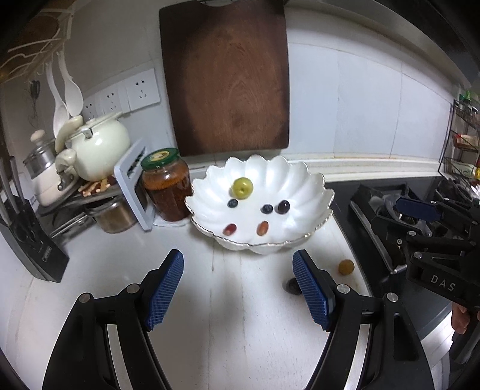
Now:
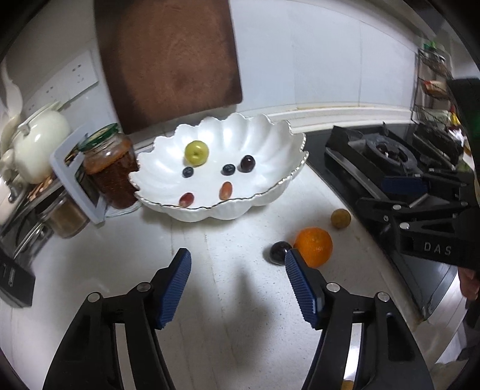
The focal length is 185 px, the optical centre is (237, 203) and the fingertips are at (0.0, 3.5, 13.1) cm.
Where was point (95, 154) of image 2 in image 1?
[156, 174]
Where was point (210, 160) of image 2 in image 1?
[253, 196]
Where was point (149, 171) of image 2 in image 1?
[200, 196]
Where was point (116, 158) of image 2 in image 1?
[175, 182]
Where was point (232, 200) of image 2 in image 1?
[267, 238]
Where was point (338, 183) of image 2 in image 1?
[353, 234]
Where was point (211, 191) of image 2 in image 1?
[251, 226]
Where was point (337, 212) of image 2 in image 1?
[344, 262]
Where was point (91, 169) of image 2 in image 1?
[151, 186]
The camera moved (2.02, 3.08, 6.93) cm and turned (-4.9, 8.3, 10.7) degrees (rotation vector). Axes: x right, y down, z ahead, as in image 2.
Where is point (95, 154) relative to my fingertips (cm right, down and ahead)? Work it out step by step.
Same point in image 1: (156, 174)
Lens distortion: too large to triangulate
Depth by eye ≈ 22.2 cm
Right of the camera ≈ -22.6 cm
Down from the camera ≈ -7.9 cm
From the fingertips = (right, down, depth) - fingertips = (-22.6, -7.9, 22.2) - (0.0, 3.5, 13.1) = (-22.6, -11.4, 9.1) cm
Is that point where the fingertips would close? no
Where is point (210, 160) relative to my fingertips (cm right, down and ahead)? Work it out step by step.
Same point in image 1: (253, 196)
Lens distortion: small
Corrected for the turn = (253, 196) rotated by (4.9, -8.3, -10.7) degrees = (223, 180)
Shift in y = 180 - 160 = 20 px
Pixels from centre = 180 - 203 = -23 px
Depth = (focal length * move down - pixels from centre * move ahead) / shift = (185 * 3.08 - (-23) * 6.93) / 20 = (569.8 - (-159.39)) / 20 = 729.19 / 20 = 36.5 cm
Right of the camera ≈ -5.5 cm
Down from the camera ≈ -8.8 cm
From the fingertips = (right, down, depth) - fingertips = (-5.5, -8.8, 36.5) - (0.0, 3.5, 13.1) = (-5.5, -12.3, 23.4) cm
Is that point where the fingertips would close? no
